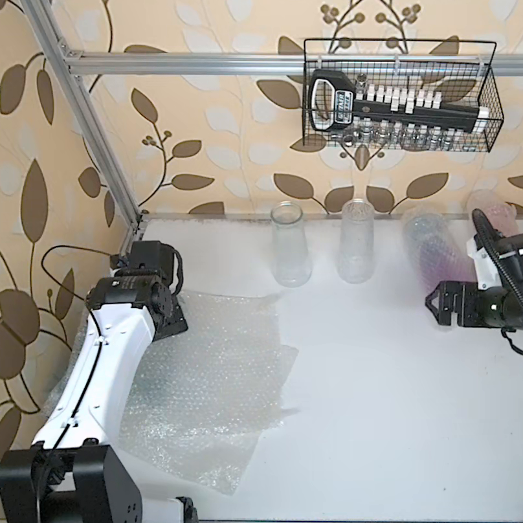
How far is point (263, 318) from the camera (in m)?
1.026
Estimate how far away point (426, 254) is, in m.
1.043
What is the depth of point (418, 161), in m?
1.141
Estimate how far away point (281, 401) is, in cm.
91.0
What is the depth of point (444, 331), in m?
0.998
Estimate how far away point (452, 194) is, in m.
1.202
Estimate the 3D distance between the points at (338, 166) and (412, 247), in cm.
26.4
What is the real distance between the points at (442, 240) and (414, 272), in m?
0.093
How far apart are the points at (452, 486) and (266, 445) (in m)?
0.336
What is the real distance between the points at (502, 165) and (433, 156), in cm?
16.7
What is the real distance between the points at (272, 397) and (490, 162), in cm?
73.4
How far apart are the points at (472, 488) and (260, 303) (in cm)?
54.9
